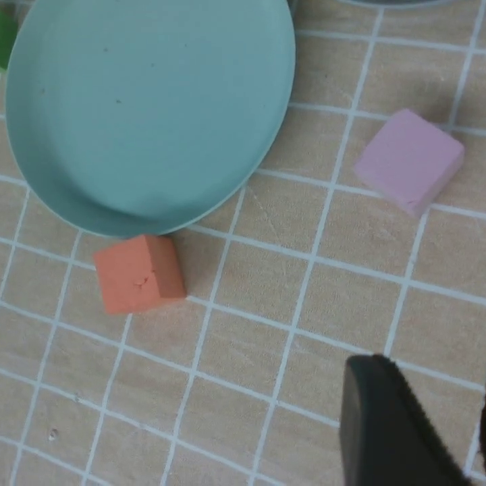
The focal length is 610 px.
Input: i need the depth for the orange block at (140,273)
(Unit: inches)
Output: 12.9 inches
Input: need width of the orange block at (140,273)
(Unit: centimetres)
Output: 4.7 centimetres
